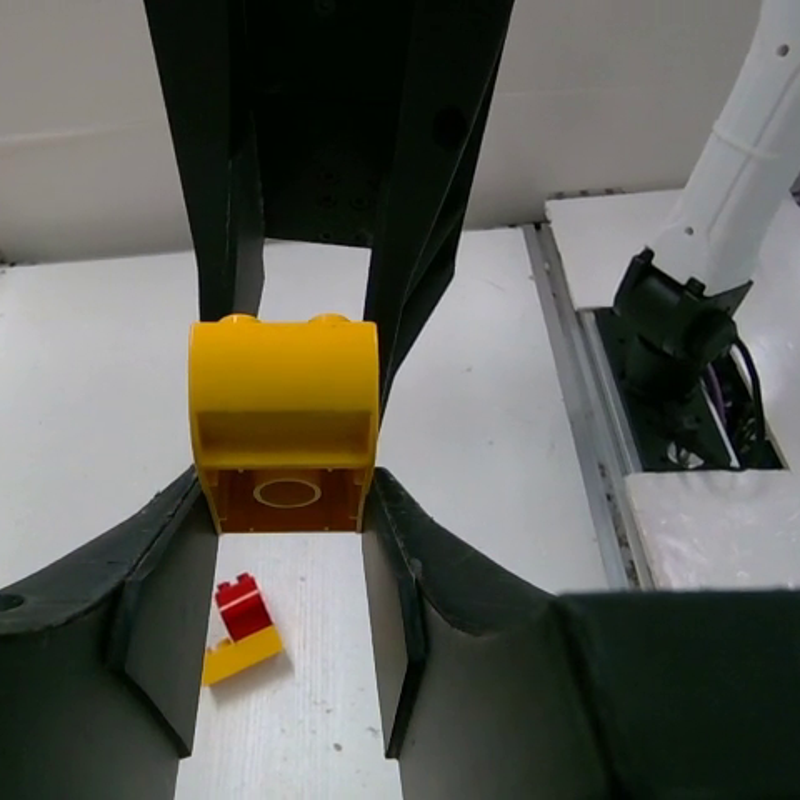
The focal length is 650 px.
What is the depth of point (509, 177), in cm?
77.9
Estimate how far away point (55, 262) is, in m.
0.907
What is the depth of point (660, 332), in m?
0.515
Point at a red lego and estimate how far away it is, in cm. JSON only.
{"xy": [239, 600], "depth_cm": 47.2}
